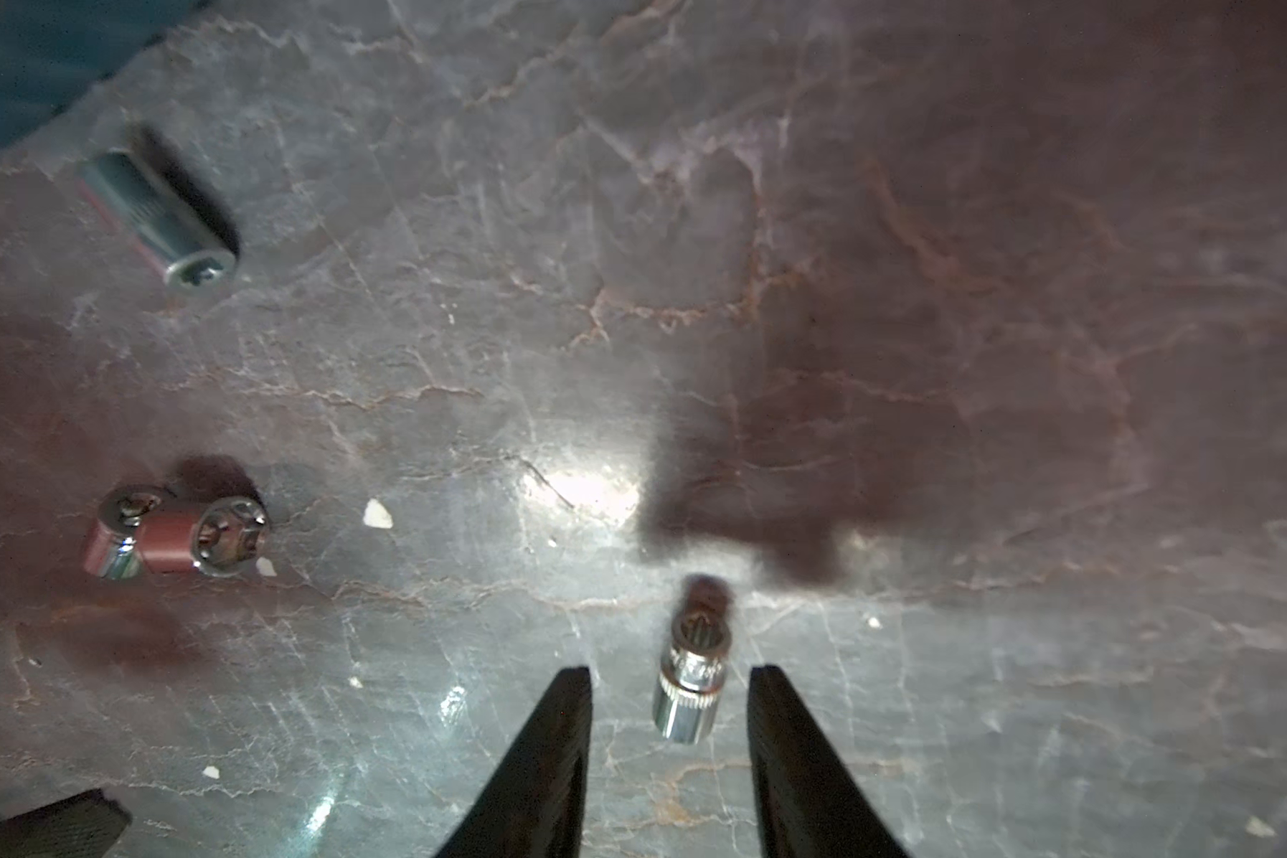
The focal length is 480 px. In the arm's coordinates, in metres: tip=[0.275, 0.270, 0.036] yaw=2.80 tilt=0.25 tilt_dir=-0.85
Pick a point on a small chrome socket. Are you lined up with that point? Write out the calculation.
Small chrome socket: pixel (688, 689)
Spot straight below the gripper: (678, 639)
Error right in the image ≈ 0.003 m
Error up in the image ≈ -0.008 m
Image right, in the arm's axes = (cos(yaw), sin(yaw)) = (cos(2.80), sin(2.80)) = (-0.942, 0.335)
Image up, in the arm's axes = (-sin(yaw), cos(yaw)) = (-0.335, -0.942)
Move = error right · image right + error up · image up = 0.003 · (-0.942, 0.335) + (-0.008) · (-0.335, -0.942) = (0.000, 0.009) m
New position = tip + move = (0.275, 0.270) + (0.000, 0.009) = (0.275, 0.279) m
Length of the move = √(0.000² + 0.009²) = 0.009 m
Lined up (within 0.02 m)? 0.009 < 0.02, so yes
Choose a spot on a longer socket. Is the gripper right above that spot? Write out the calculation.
Longer socket: pixel (161, 217)
Spot straight below the gripper: (678, 639)
Error right in the image ≈ -0.110 m
Error up in the image ≈ 0.083 m
Image right, in the arm's axes = (cos(yaw), sin(yaw)) = (cos(2.80), sin(2.80)) = (-0.942, 0.335)
Image up, in the arm's axes = (-sin(yaw), cos(yaw)) = (-0.335, -0.942)
Move = error right · image right + error up · image up = -0.110 · (-0.942, 0.335) + 0.083 · (-0.335, -0.942) = (0.076, -0.115) m
New position = tip + move = (0.275, 0.270) + (0.076, -0.115) = (0.351, 0.155) m
Length of the move = √(0.076² + (-0.115)²) = 0.138 m
Lined up (within 0.02 m)? 0.138 ≥ 0.02, so no
